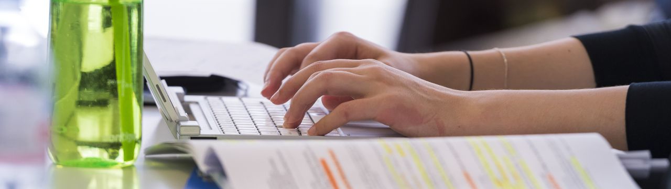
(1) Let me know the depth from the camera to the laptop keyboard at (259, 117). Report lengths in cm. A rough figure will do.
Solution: I'd estimate 105 cm.
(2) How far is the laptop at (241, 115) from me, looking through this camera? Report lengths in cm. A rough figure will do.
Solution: Its depth is about 105 cm.
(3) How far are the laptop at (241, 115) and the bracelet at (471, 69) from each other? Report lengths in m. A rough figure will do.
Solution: About 0.35 m, straight-line.
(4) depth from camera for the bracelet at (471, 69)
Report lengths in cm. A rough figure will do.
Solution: The bracelet at (471, 69) sits about 129 cm away.
